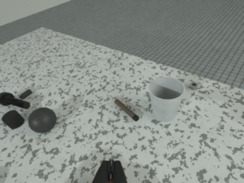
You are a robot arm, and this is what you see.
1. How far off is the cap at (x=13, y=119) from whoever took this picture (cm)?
35.8 cm, roughly.
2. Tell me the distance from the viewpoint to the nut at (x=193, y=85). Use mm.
Around 396 mm.
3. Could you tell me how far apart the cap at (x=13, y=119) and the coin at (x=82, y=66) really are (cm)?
roughly 25.7 cm
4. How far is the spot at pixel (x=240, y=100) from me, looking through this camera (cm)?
Looks like 34.3 cm.
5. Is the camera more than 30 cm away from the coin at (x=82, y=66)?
yes
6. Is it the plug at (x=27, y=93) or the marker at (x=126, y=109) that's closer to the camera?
The marker is closer.
